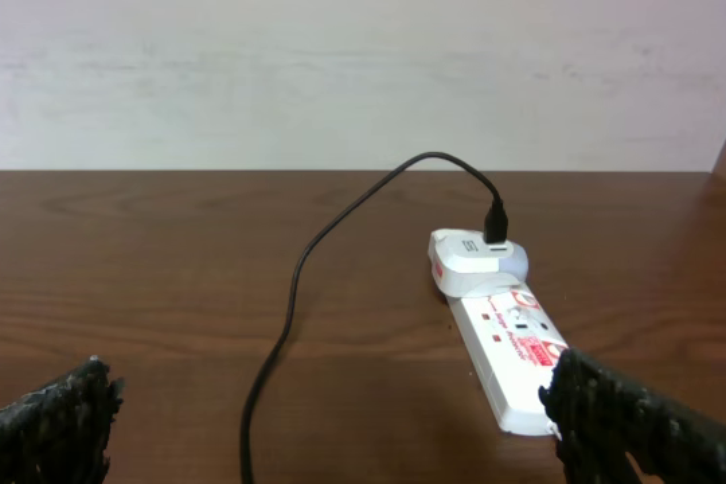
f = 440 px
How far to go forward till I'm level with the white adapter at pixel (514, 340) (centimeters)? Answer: It's 17.2 cm.
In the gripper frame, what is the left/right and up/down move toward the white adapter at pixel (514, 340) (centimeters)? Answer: It's 13.2 cm to the right and 11.6 cm down in the gripper's frame.
